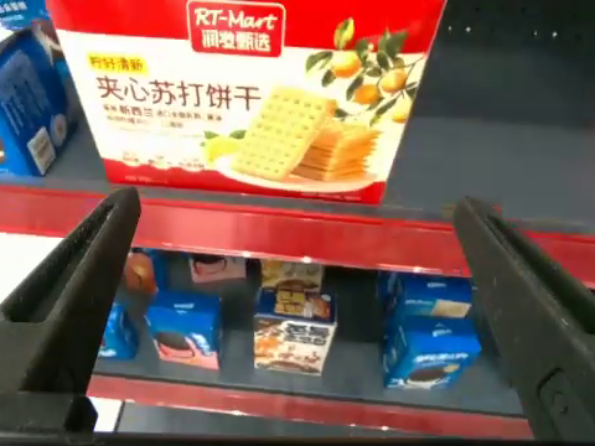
For a 7.3 inches opening, is the blue snack pack at 433,347 narrow enough?
Answer:
yes
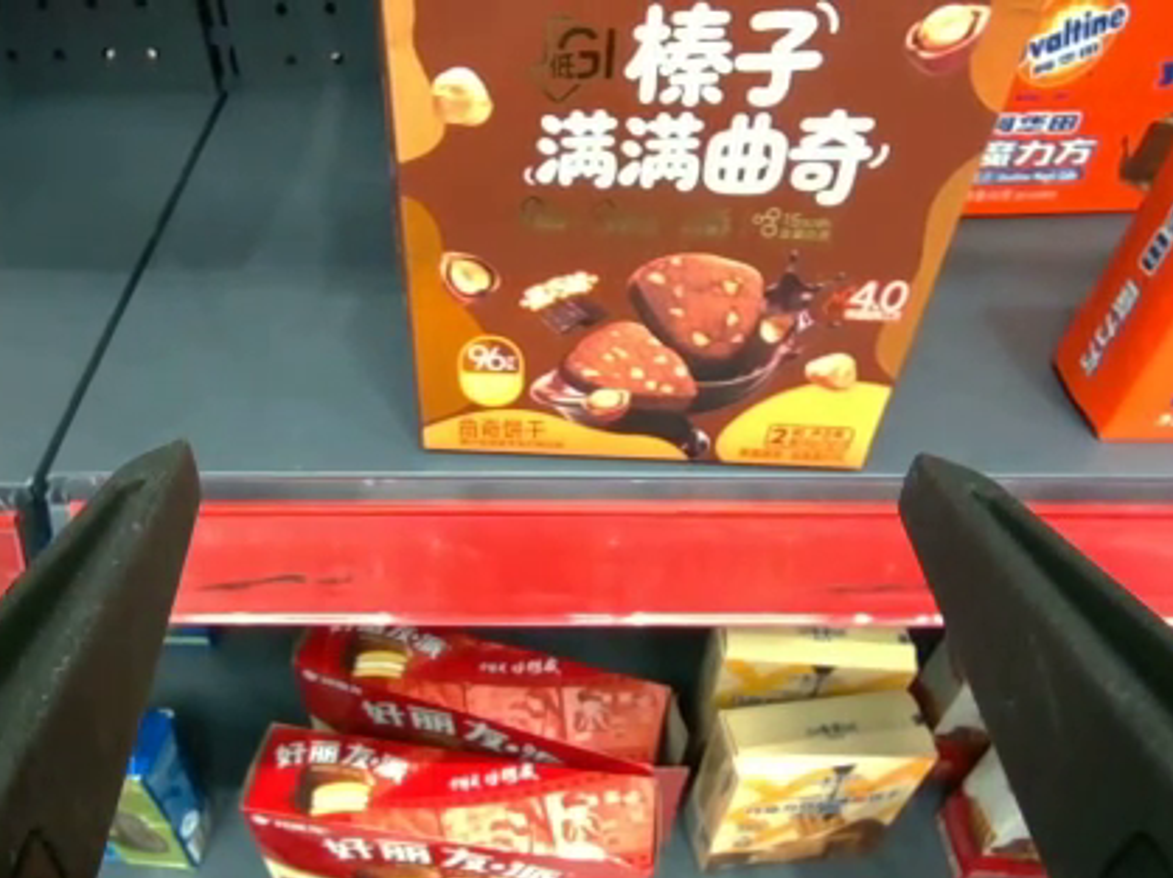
For a 3.8 inches opening, is the brown box at 818,767 narrow enough?
Answer:
no
